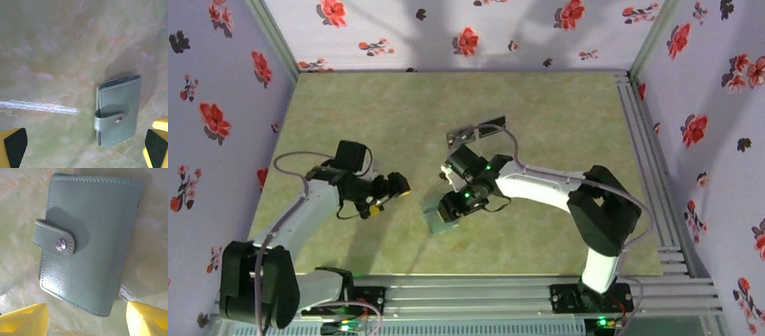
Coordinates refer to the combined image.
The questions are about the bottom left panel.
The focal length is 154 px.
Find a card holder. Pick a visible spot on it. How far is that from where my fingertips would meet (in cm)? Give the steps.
Where the fingertips would meet: at (87, 309), depth ≈ 9.3 cm
Card holder: at (89, 241), depth ≈ 11.8 cm
Forward = object depth - fingertip depth = 11.8 - 9.3 = 2.5 cm
Right of the fingertips ≈ 0.2 cm
Down from the fingertips ≈ -4.3 cm
Total distance = sqrt(forward^2 + right^2 + down^2) = sqrt(2.5^2 + 0.2^2 + (-4.3)^2) = 5.0 cm
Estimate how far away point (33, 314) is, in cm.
7.4
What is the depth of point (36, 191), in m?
0.150
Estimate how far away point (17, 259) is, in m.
0.178
